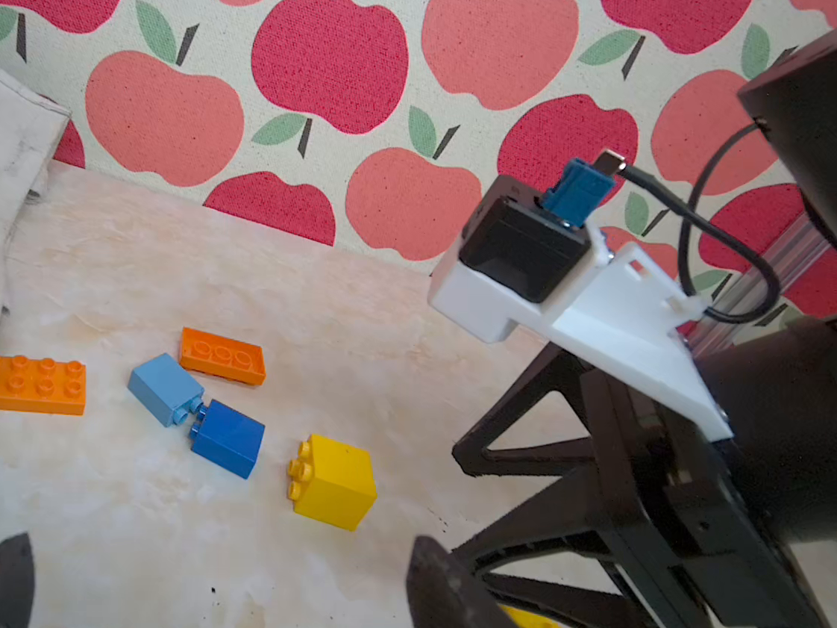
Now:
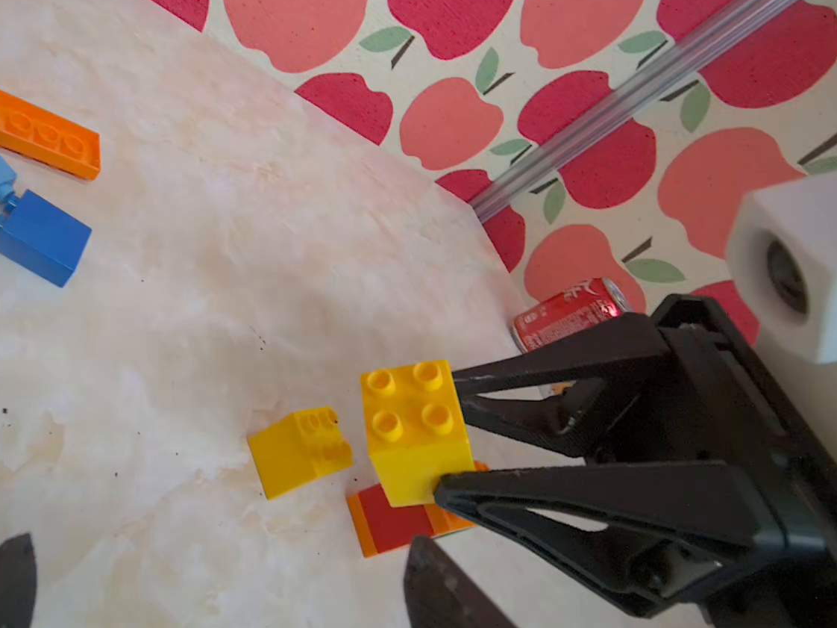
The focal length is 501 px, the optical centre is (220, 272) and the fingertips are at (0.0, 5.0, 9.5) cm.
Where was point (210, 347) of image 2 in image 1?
[389, 531]
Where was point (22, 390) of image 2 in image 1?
[225, 571]
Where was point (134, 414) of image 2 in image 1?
[324, 597]
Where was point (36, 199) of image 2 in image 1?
[220, 405]
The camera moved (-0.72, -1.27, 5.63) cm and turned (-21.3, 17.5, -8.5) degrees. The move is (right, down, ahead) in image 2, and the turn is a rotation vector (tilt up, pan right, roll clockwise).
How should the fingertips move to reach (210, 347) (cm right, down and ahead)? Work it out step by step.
Same point in image 1: (389, 531)
Lens distortion: small, but non-square pixels can throw off triangulation
Depth by eye ~ 30.3 cm
Right of the camera ~ -0.6 cm
Down from the camera ~ 4.2 cm
From the fingertips = (right, down, depth) - fingertips = (-0.6, 4.2, 30.3) - (0.0, 5.0, 9.5) = (-0.6, -0.8, 20.8) cm
Between the fingers? no
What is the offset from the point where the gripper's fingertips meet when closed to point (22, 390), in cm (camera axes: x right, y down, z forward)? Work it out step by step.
Same point in image 1: (225, 571)
Lens distortion: small, but non-square pixels can throw off triangulation
Depth by eye ~ 21.8 cm
Right of the camera ~ -8.6 cm
Down from the camera ~ 4.8 cm
From the fingertips = (right, down, depth) - fingertips = (-8.6, 4.8, 21.8) - (0.0, 5.0, 9.5) = (-8.6, -0.2, 12.3) cm
Between the fingers? no
